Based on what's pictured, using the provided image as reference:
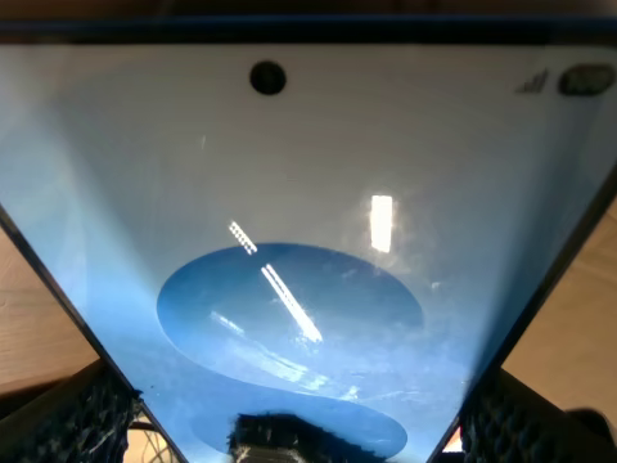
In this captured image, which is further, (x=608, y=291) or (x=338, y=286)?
(x=608, y=291)

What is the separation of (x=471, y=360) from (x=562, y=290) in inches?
28.65

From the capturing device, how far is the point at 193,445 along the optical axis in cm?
10.8

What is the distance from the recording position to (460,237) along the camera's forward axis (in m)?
0.062

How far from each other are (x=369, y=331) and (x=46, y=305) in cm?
28.4

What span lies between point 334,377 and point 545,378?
0.769m

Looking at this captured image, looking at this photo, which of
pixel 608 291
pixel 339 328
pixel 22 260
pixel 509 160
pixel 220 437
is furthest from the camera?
pixel 608 291

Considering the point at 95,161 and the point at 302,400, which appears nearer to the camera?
the point at 95,161

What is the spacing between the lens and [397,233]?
6.2 cm

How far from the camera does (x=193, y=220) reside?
6.2 cm

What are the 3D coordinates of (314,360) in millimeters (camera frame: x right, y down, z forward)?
(1, 25, 81)

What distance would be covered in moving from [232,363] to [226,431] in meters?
0.029

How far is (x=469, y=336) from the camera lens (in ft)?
0.244

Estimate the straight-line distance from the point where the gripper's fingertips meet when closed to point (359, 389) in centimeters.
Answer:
1.6

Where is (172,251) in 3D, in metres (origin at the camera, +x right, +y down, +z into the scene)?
(-0.022, 0.003, 0.066)

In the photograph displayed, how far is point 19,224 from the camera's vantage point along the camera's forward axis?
0.210 feet

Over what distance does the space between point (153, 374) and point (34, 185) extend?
4.6 cm

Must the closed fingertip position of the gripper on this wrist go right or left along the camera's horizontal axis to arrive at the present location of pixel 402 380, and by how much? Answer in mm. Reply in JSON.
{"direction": "right", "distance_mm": 21}

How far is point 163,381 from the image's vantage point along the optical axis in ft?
0.290

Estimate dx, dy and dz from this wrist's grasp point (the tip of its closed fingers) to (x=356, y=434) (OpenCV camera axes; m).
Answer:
(0.014, 0.014, 0.003)

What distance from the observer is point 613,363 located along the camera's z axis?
642 mm

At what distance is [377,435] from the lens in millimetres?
98

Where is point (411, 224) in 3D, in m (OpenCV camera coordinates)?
(0.015, -0.001, 0.061)

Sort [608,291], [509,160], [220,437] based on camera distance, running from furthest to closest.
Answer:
1. [608,291]
2. [220,437]
3. [509,160]

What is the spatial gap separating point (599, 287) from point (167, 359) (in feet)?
2.463

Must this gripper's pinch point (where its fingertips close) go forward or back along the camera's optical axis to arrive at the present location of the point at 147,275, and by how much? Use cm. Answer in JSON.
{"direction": "back", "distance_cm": 2.6}
